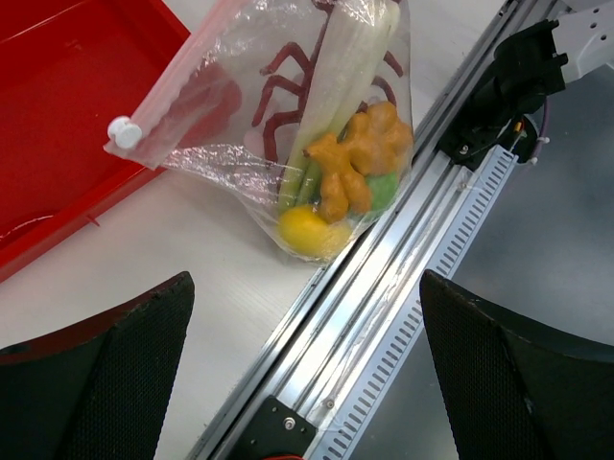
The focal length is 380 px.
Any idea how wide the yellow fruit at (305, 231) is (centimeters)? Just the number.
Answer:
4.2
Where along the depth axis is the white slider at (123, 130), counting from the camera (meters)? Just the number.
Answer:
0.207
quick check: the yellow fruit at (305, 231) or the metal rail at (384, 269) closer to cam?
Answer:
yellow fruit
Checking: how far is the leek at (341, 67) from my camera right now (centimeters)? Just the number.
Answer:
28.7
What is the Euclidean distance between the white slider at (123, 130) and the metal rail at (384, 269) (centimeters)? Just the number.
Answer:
36.5
